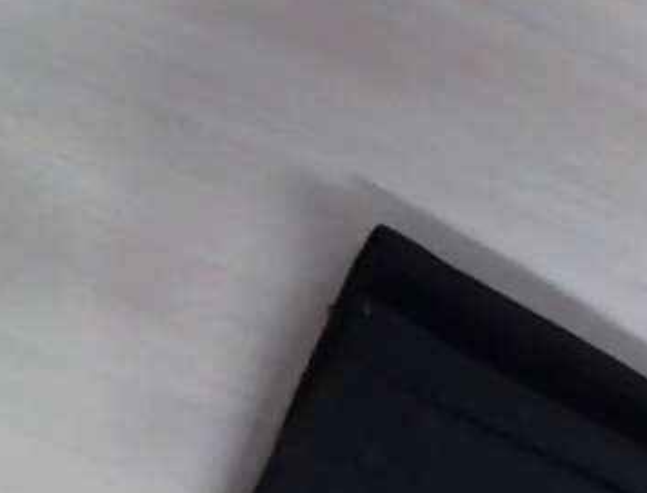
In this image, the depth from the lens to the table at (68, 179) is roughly 6.0 in.
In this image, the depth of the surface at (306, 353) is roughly 6.3 in.
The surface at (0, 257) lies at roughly 5.9 in from the camera.
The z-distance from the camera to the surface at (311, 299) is 6.3 in.
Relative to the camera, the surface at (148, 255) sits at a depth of 6.1 in.
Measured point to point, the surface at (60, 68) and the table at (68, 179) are 0.9 in apart.
